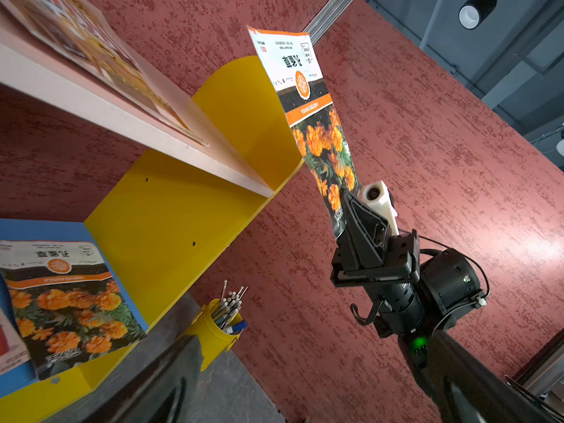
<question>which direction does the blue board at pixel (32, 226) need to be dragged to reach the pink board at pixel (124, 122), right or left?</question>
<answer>Right.</answer>
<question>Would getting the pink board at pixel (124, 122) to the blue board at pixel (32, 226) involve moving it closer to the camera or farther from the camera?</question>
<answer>Farther.</answer>
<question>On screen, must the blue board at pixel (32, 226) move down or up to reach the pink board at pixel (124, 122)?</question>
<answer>Up.</answer>
